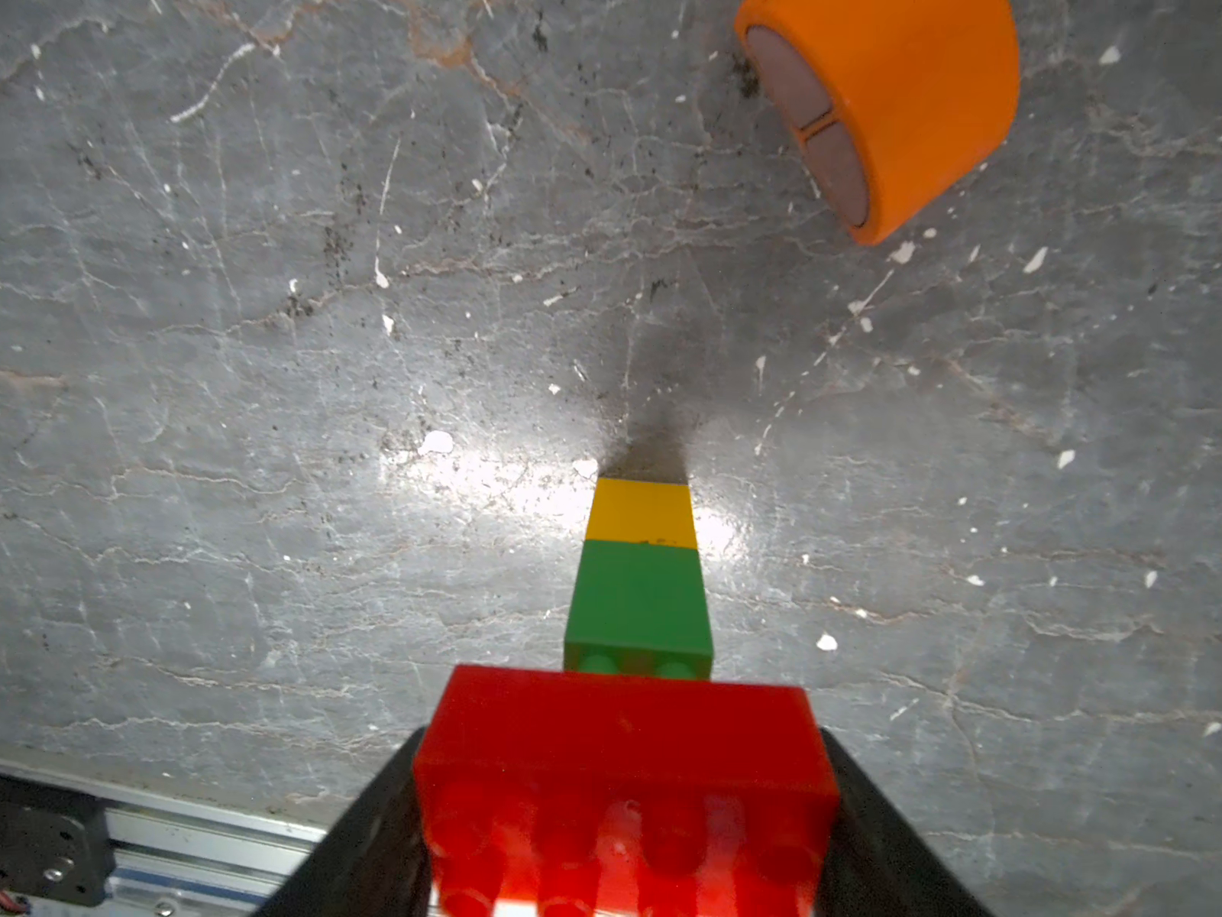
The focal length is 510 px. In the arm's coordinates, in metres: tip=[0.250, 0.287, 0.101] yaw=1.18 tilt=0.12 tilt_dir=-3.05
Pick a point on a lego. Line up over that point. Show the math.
Lego: pixel (645, 797)
Spot straight below the gripper: (629, 753)
Gap right in the picture ~ 0.003 m
Gap up in the picture ~ 0.009 m (measured in the arm's xy plane; from this camera angle, the point appears below the landing spot)
Picture right, in the arm's axes = (cos(yaw), sin(yaw)) = (cos(1.18), sin(1.18)) = (0.381, 0.925)
Picture up, in the arm's axes = (-sin(yaw), cos(yaw)) = (-0.925, 0.381)
Move = gap right * picture right + gap up * picture up = 0.003 * (0.381, 0.925) + 0.009 * (-0.925, 0.381) = (-0.007, 0.006) m
Goal = tip + move = (0.250, 0.287) + (-0.007, 0.006) = (0.243, 0.293) m
Distance to move = sqrt((-0.007)**2 + 0.006**2) = 0.009 m
Lined up already (within 0.02 m)? 0.009 < 0.02, so yes
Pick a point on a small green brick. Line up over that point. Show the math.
Small green brick: pixel (640, 609)
Spot straight below the gripper: (629, 753)
Gap right in the picture ~ 0.001 m
Gap up in the picture ~ 0.008 m
Picture right, in the arm's axes = (cos(yaw), sin(yaw)) = (cos(1.18), sin(1.18)) = (0.381, 0.925)
Picture up, in the arm's axes = (-sin(yaw), cos(yaw)) = (-0.925, 0.381)
Move = gap right * picture right + gap up * picture up = 0.001 * (0.381, 0.925) + 0.008 * (-0.925, 0.381) = (-0.007, 0.004) m
Goal = tip + move = (0.250, 0.287) + (-0.007, 0.004) = (0.243, 0.291) m
Distance to move = sqrt((-0.007)**2 + 0.004**2) = 0.008 m
Lined up already (within 0.02 m)? 0.008 < 0.02, so yes
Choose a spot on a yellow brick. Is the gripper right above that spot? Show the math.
Yellow brick: pixel (640, 513)
Spot straight below the gripper: (629, 753)
Gap right in the picture ~ 0.000 m
Gap up in the picture ~ 0.012 m
Picture right, in the arm's axes = (cos(yaw), sin(yaw)) = (cos(1.18), sin(1.18)) = (0.381, 0.925)
Picture up, in the arm's axes = (-sin(yaw), cos(yaw)) = (-0.925, 0.381)
Move = gap right * picture right + gap up * picture up = 0.000 * (0.381, 0.925) + 0.012 * (-0.925, 0.381) = (-0.011, 0.005) m
Goal = tip + move = (0.250, 0.287) + (-0.011, 0.005) = (0.239, 0.292) m
Distance to move = sqrt((-0.011)**2 + 0.005**2) = 0.012 m
Lined up (within 0.02 m)? 0.012 < 0.02, so yes
